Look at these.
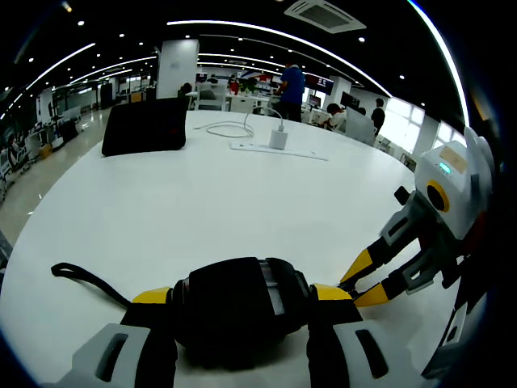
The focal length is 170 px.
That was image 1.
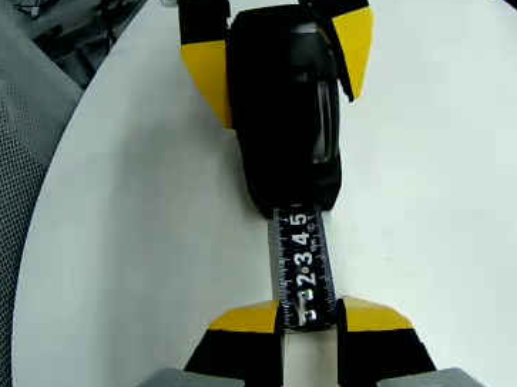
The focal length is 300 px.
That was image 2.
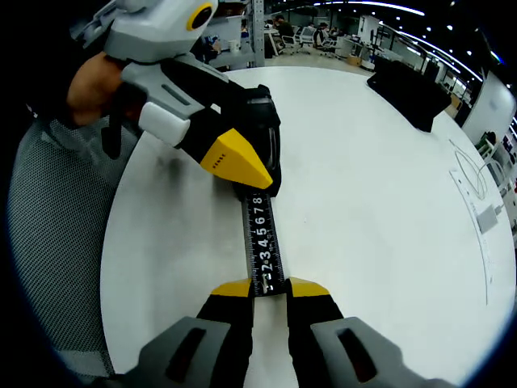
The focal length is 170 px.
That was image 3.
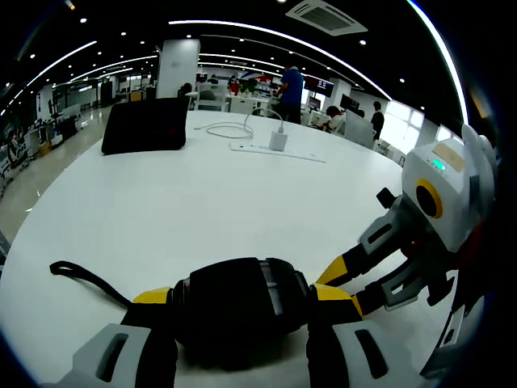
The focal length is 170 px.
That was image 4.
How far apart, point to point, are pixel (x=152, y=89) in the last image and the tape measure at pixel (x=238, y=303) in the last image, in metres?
That's roughly 6.042 metres.
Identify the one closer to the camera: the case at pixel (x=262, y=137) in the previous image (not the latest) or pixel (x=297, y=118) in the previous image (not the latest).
The case at pixel (x=262, y=137) in the previous image (not the latest) is closest.
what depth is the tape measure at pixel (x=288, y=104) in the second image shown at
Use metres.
0.111 metres from the camera.
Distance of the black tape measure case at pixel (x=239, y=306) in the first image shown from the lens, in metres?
Close to 0.064 metres.
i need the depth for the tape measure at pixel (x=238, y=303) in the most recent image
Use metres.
Maybe 0.066 metres.
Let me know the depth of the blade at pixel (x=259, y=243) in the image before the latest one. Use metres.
Depth: 0.122 metres.
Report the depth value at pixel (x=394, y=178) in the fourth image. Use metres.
0.655 metres or so.
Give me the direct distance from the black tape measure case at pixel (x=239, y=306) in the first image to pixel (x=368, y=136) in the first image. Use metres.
The distance is about 1.924 metres.
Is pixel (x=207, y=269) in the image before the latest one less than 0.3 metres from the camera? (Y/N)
Y
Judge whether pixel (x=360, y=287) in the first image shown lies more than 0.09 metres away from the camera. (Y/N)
Y
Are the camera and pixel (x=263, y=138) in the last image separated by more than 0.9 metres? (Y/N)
N
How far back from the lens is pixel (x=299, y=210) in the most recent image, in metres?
It's 0.268 metres away.
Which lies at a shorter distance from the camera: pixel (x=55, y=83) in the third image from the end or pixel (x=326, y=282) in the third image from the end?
The nearer one is pixel (x=326, y=282) in the third image from the end.
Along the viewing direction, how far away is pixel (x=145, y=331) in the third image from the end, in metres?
Its depth is about 0.135 metres.
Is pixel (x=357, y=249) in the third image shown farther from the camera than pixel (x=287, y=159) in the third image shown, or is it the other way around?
The farther one is pixel (x=287, y=159) in the third image shown.
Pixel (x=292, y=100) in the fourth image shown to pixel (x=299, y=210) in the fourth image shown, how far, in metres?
Best guess: 2.925 metres.
